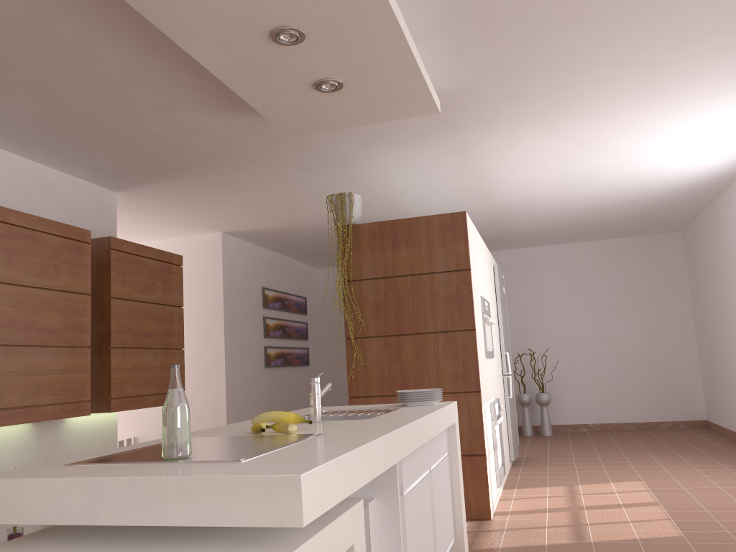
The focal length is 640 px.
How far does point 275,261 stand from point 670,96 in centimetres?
522

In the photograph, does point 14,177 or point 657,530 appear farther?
point 14,177

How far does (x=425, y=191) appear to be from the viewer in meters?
5.61

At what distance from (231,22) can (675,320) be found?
740cm

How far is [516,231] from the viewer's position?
7594 millimetres

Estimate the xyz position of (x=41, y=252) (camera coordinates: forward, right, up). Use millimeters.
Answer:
(3784, -1939, 139)

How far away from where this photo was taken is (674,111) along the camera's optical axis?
4.06m

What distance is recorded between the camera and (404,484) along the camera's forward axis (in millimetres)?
2202

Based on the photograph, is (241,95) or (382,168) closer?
(241,95)

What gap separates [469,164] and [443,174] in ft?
0.93

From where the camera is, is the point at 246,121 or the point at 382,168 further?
the point at 382,168

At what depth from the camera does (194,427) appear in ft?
21.5

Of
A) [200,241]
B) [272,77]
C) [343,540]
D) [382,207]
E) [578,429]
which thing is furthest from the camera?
[578,429]

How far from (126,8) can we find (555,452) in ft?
19.1

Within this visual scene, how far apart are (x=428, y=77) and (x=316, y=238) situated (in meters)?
4.26

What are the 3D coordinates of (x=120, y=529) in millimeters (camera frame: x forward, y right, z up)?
(1548, -601, -615)

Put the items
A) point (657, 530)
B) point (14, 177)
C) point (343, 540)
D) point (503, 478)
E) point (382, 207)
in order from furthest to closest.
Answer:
point (382, 207), point (503, 478), point (14, 177), point (657, 530), point (343, 540)

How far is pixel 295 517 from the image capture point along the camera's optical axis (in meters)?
1.24

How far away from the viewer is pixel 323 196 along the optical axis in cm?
558

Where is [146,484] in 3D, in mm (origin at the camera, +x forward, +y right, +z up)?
(1338, -464, -438)

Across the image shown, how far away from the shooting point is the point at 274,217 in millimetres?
6223

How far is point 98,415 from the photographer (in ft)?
15.3

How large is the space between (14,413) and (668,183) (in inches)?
215
